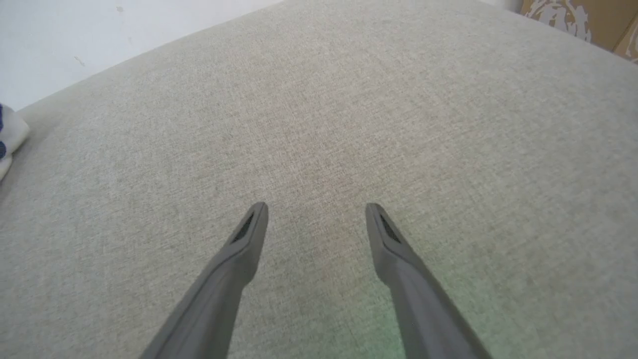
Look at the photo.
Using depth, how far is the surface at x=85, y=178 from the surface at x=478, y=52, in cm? 28.7 cm
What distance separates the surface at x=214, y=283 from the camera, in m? 0.068 m
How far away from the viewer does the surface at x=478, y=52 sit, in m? 0.174 m
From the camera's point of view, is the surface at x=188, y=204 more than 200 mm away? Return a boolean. False
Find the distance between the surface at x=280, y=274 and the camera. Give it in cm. 11.1 cm
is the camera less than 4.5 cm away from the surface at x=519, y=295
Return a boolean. False
